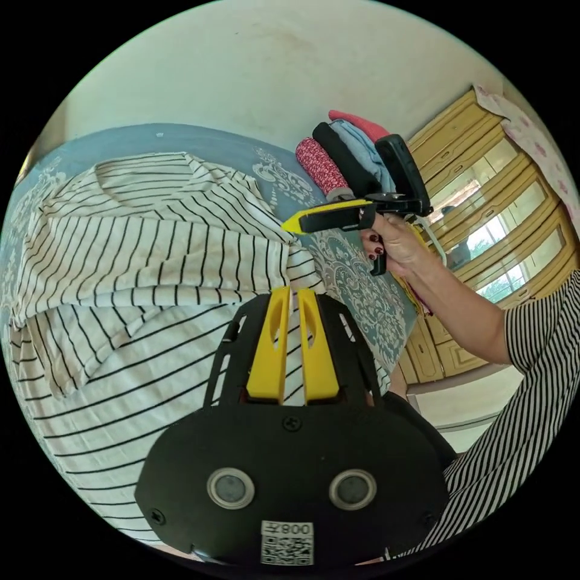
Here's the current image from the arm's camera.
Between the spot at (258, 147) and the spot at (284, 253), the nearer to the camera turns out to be the spot at (284, 253).
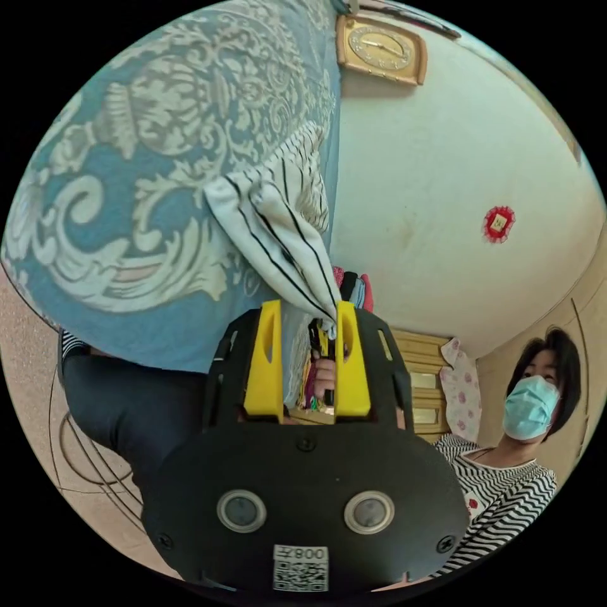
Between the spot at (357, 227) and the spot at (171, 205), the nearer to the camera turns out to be the spot at (171, 205).
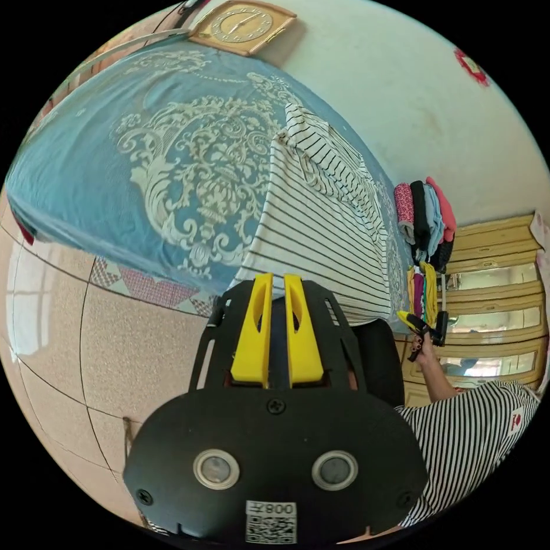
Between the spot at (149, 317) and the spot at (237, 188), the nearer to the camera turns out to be the spot at (237, 188).
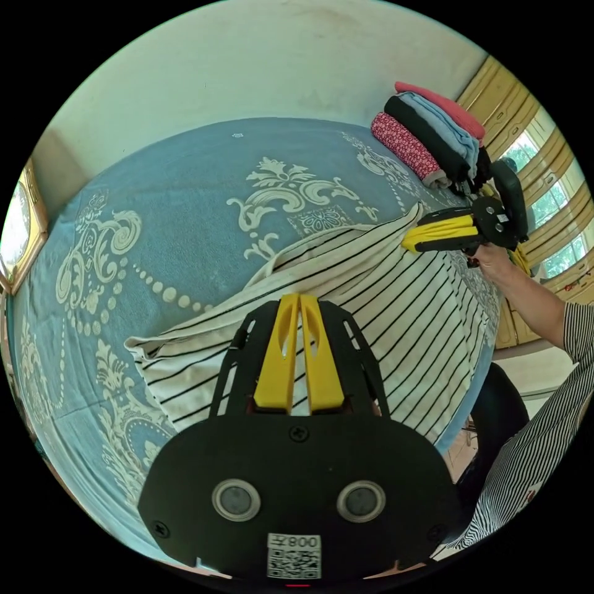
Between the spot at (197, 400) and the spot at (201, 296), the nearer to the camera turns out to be the spot at (197, 400).
